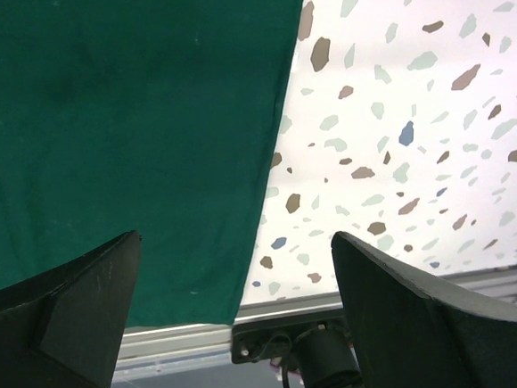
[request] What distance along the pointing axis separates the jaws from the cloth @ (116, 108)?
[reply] 0.094 m
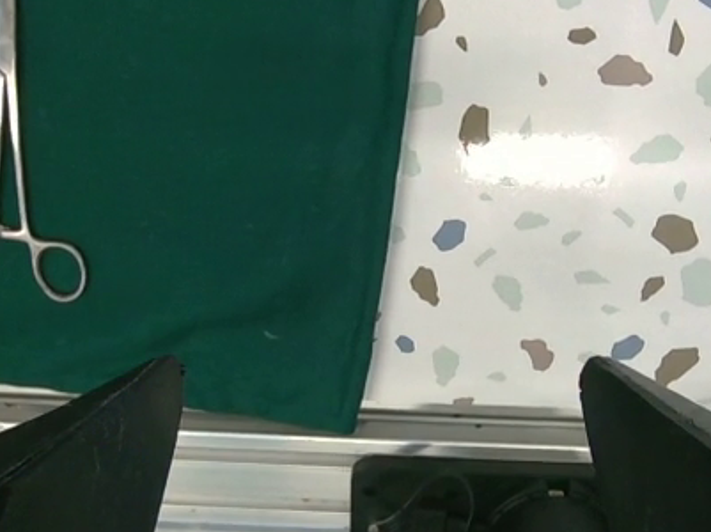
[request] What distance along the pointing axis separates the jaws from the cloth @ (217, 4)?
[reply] 0.168 m
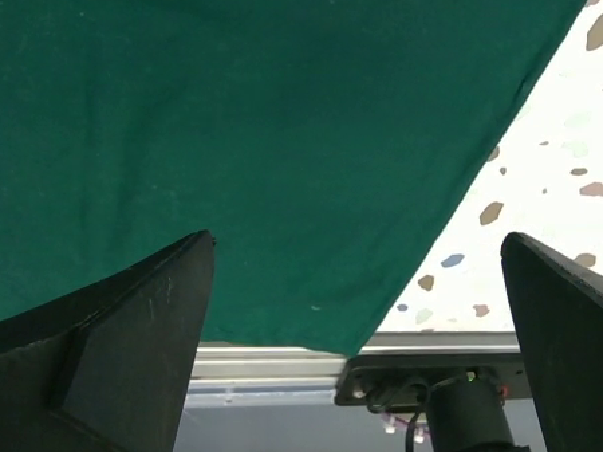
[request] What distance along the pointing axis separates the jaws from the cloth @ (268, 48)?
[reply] 0.090 m
